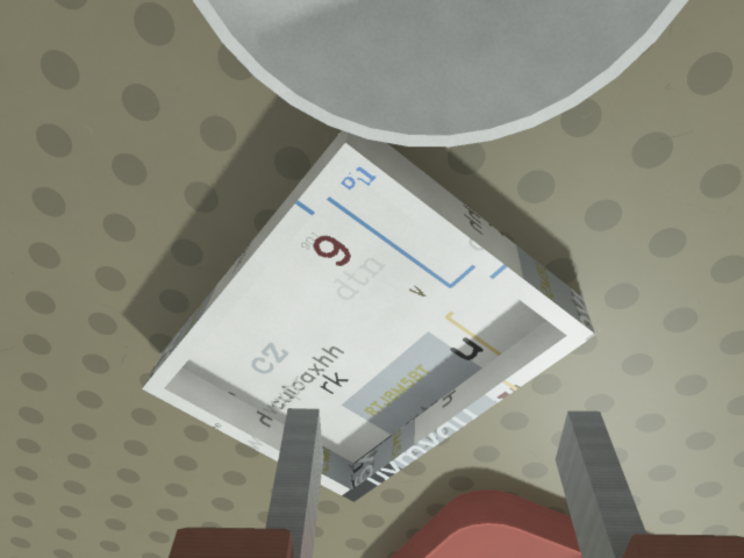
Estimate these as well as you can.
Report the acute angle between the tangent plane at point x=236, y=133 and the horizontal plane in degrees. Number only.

0

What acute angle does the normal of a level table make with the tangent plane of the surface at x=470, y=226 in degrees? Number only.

0

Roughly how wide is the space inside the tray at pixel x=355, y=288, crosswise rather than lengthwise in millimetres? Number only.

89

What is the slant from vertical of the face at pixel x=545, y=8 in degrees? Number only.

53

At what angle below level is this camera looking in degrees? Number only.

54

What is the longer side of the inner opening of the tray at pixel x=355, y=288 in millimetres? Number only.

117

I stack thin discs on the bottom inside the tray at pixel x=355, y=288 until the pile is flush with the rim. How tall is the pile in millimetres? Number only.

13

